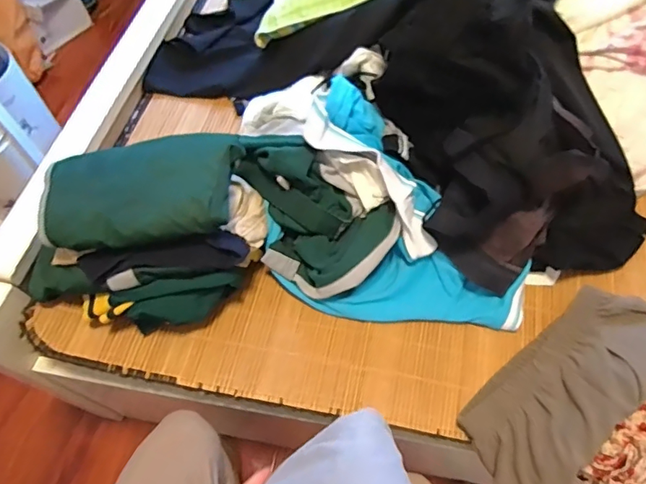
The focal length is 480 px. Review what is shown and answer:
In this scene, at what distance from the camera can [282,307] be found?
720mm

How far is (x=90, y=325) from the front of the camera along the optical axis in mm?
693

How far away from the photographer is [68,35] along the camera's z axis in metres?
1.556

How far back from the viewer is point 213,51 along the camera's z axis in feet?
3.144

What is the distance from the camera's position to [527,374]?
0.629m

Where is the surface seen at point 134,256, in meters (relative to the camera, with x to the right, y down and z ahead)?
(-0.245, 0.021, 0.667)

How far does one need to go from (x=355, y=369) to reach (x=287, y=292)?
0.150 meters

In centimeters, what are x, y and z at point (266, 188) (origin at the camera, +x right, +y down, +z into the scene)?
(-8.0, -7.9, 74.0)

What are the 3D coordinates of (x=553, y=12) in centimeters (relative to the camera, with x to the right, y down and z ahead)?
(36.6, -36.0, 73.8)

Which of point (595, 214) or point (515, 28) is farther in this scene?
point (595, 214)

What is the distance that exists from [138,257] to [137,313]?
3.46 inches

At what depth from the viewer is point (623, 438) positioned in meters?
0.549

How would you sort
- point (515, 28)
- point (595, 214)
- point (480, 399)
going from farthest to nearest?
point (595, 214) → point (480, 399) → point (515, 28)

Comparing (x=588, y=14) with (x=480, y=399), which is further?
(x=588, y=14)

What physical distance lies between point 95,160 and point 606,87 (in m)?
0.760

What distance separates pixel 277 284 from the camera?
2.362 feet

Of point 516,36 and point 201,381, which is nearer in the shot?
point 516,36

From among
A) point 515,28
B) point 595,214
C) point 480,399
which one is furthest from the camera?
point 595,214

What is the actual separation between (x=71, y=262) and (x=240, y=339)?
244 millimetres

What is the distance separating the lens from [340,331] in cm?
71.4

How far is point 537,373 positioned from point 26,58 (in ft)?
4.965

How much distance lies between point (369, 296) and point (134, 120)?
0.537 meters

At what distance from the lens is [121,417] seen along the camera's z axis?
0.957 m
